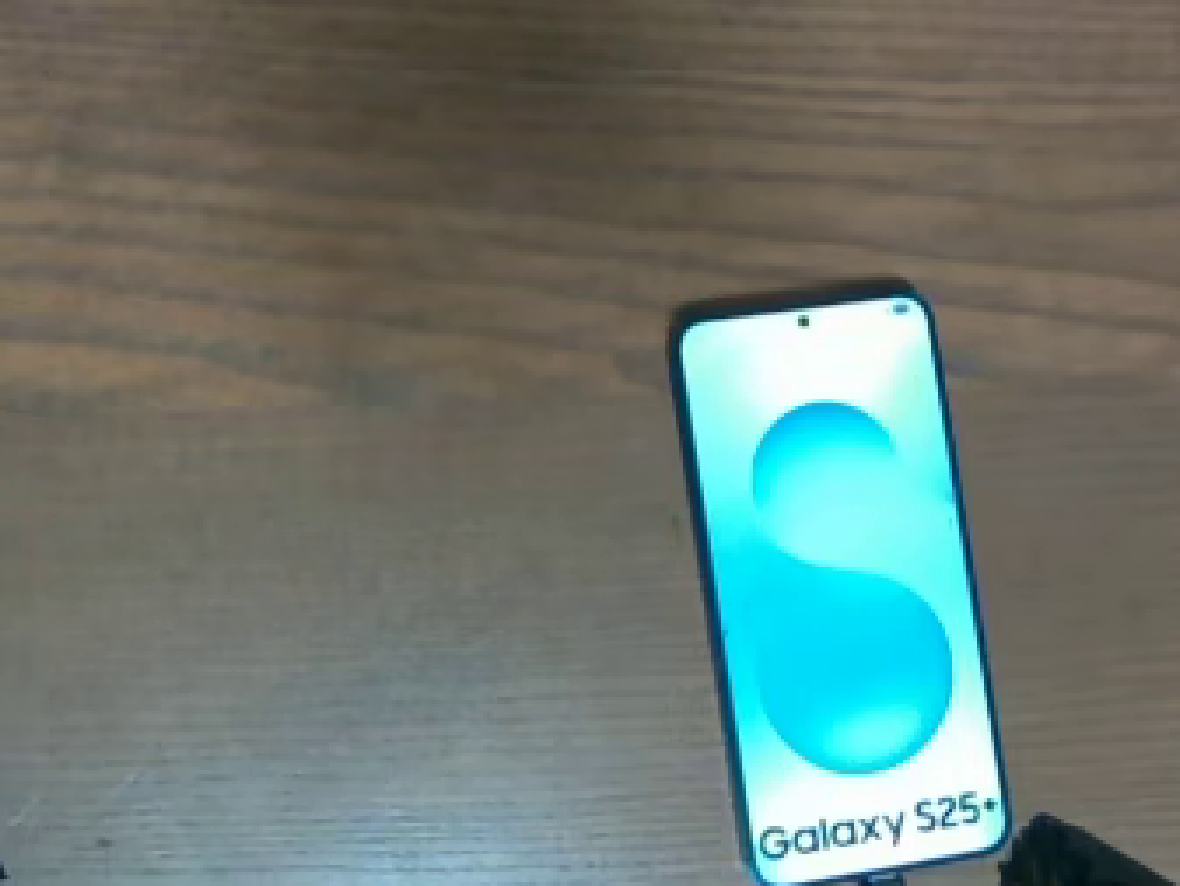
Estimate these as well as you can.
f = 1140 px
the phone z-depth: 31 centimetres
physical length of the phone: 16 centimetres
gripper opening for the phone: 8 centimetres
